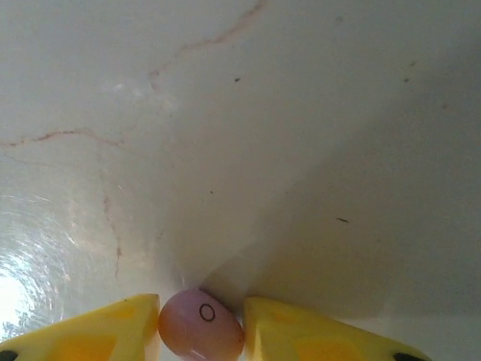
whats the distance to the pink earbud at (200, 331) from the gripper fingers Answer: Roughly 0.7 centimetres.
